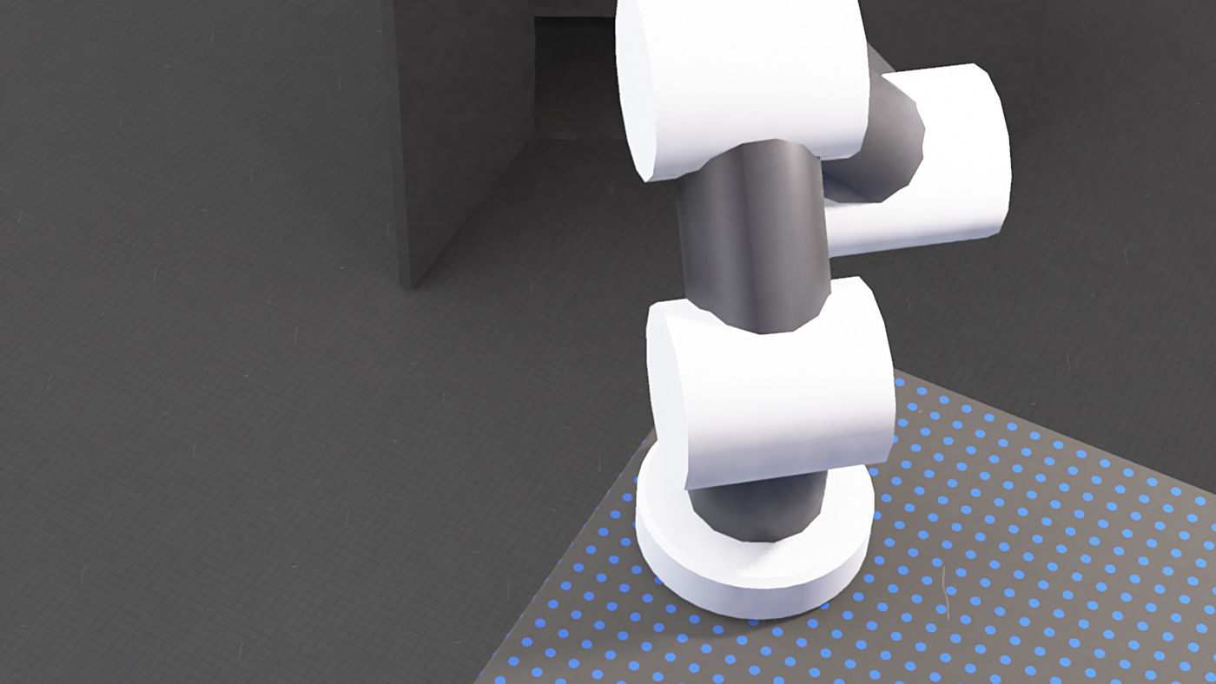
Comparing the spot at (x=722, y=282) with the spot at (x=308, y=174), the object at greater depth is the spot at (x=308, y=174).
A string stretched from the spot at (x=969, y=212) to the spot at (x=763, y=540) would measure 0.7 feet.
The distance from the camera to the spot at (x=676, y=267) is 7.9 feet.
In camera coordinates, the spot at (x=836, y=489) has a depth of 3.9 feet.
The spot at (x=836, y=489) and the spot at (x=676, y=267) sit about 4.0 feet from each other.
